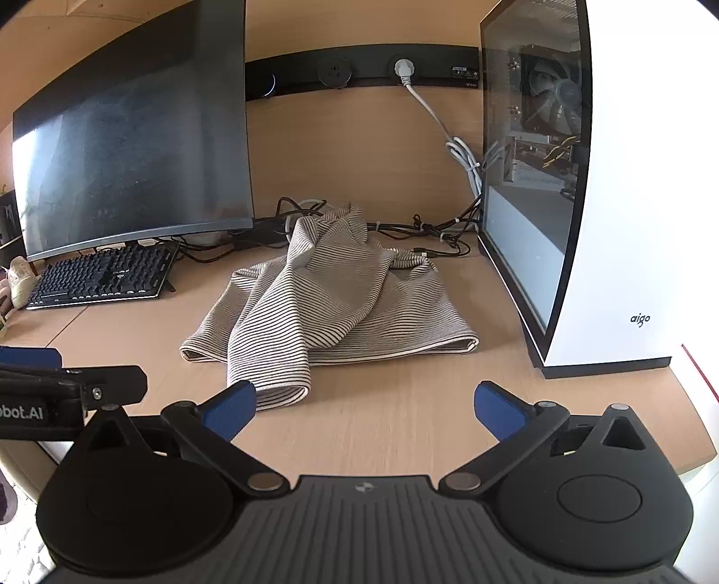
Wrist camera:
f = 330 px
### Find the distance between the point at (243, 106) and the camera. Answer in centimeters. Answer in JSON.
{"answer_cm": 40.8}

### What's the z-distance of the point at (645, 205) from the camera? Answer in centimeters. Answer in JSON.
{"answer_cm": 21.4}

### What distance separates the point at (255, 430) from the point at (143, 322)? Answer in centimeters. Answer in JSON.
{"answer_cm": 30.2}

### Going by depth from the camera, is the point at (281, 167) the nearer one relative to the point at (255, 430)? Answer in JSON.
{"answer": false}

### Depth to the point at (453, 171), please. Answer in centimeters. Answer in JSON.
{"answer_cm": 59.9}

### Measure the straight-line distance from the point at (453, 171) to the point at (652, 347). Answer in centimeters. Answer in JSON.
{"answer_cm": 47.0}

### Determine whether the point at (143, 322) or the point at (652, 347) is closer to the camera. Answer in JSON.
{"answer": "point at (652, 347)"}

